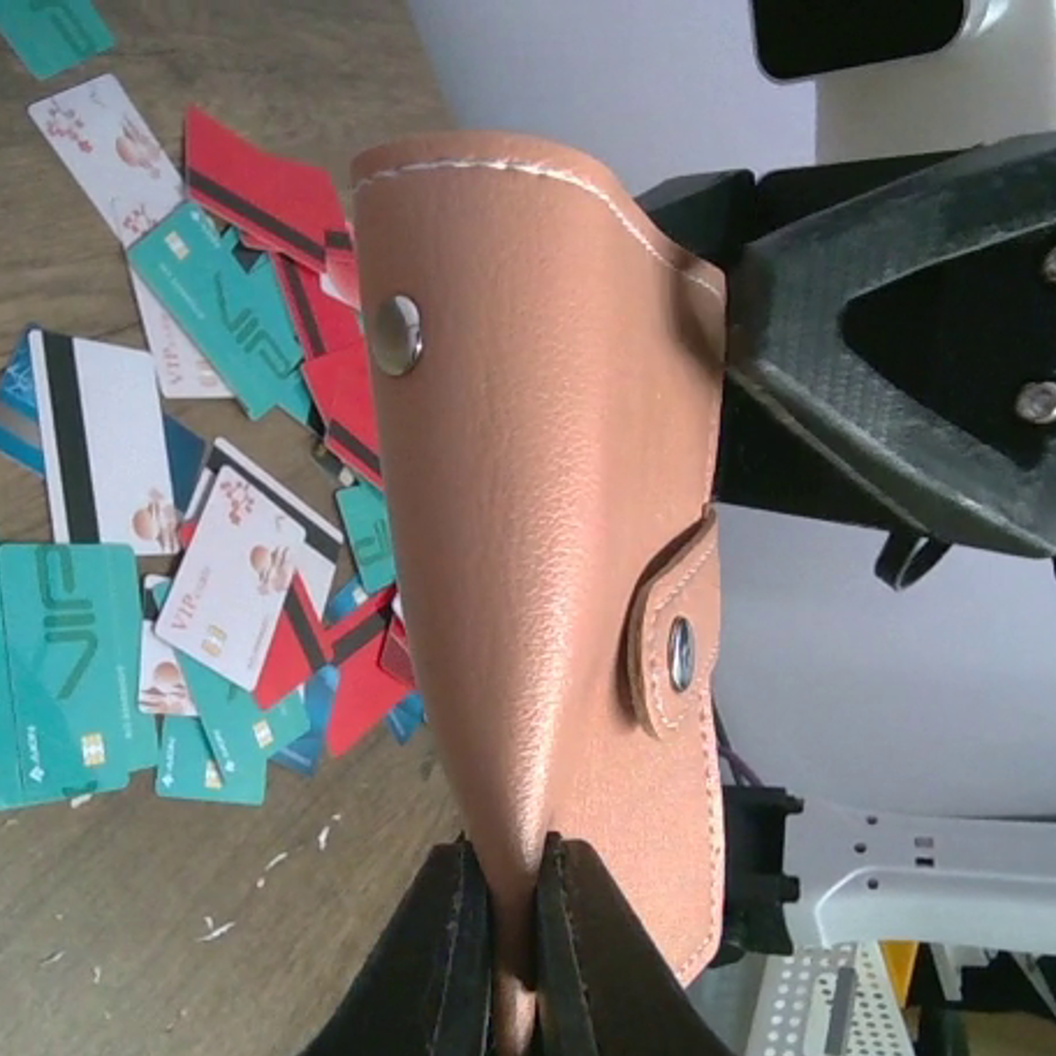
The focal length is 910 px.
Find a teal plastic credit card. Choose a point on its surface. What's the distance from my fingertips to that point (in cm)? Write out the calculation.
Where the fingertips would meet: pixel (513, 894), depth ≈ 9.5 cm
Teal plastic credit card: pixel (216, 288), depth ≈ 41.3 cm
Ahead = object depth - fingertip depth = 41.3 - 9.5 = 31.8 cm
Right of the fingertips ≈ -13.4 cm
Down from the fingertips ≈ -16.1 cm
Distance = sqrt(ahead^2 + right^2 + down^2) = sqrt(31.8^2 + (-13.4)^2 + (-16.1)^2) = 38.1 cm
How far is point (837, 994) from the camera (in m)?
0.737
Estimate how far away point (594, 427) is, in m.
0.079
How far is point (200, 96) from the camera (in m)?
0.430
